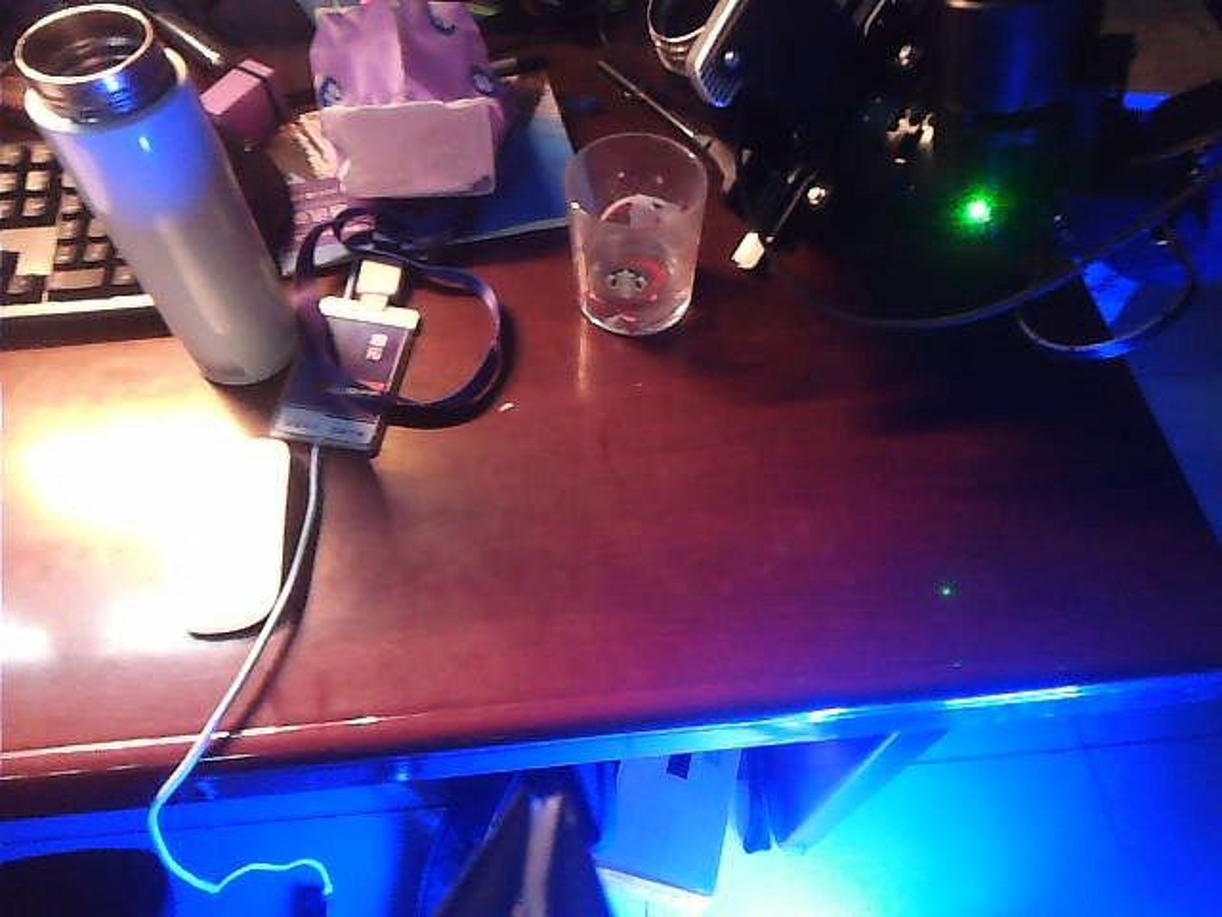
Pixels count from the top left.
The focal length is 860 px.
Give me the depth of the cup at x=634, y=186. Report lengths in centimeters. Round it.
51 cm.
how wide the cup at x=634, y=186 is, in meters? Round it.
0.07 m.
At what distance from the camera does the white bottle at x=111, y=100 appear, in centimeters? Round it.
36 cm.
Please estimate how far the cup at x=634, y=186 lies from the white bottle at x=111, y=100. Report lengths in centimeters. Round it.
27 cm.
